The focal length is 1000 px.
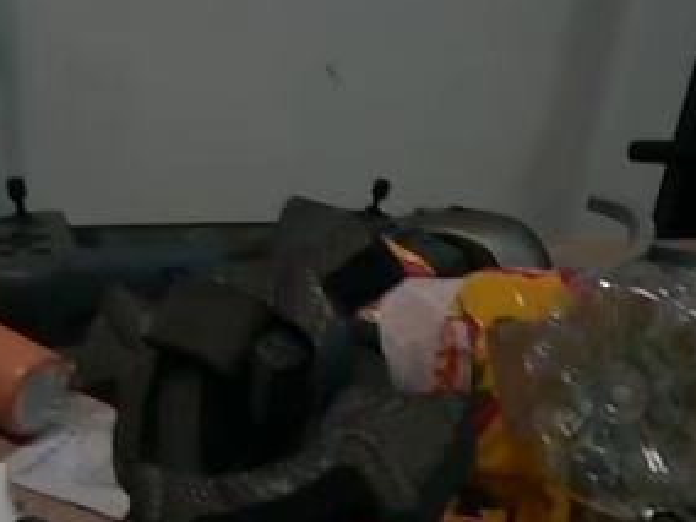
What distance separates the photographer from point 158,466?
262 millimetres

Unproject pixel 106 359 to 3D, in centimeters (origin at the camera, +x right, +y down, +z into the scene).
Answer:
(-7.1, 2.9, 28.6)

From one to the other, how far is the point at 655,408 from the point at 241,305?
110mm

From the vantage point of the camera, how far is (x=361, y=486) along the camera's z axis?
0.241 meters

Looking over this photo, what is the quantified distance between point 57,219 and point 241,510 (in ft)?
0.779

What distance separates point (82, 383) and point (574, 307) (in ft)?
0.467

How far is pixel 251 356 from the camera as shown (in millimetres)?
257

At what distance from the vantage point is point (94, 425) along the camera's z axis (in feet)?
1.113

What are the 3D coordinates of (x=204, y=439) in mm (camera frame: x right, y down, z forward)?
(-38, 48, 260)

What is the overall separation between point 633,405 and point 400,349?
74mm

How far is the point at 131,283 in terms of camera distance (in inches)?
15.55

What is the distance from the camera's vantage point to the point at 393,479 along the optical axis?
0.233 meters

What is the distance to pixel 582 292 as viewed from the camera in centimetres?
27.4

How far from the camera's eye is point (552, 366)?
0.269 meters
